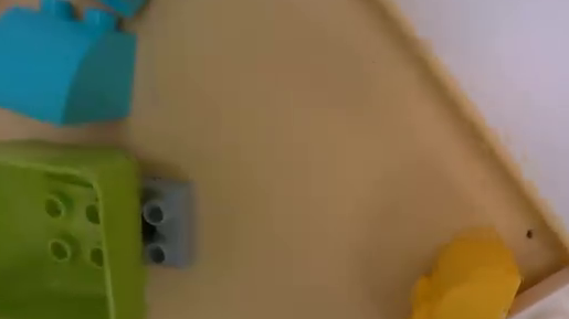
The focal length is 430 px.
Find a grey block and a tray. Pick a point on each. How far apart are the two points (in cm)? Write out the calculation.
Grey block: at (178, 225), depth ≈ 16.2 cm
Tray: at (272, 169), depth ≈ 15.5 cm
Difference across the image ≈ 4.2 cm
Depth difference = 16.2 - 15.5 = 0.7 cm
Distance = √(difference across the image² + depth difference²) = √(4.2² + 0.7²) = 4.3 cm
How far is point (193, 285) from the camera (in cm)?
18.0
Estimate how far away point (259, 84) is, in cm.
14.6
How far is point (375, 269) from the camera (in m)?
0.161
